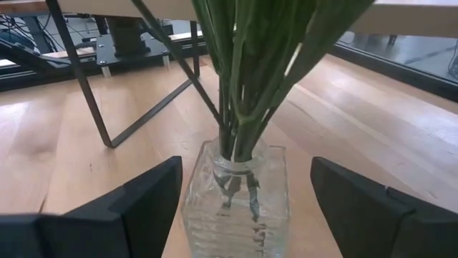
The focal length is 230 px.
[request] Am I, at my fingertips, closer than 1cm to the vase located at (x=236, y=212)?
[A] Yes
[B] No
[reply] B
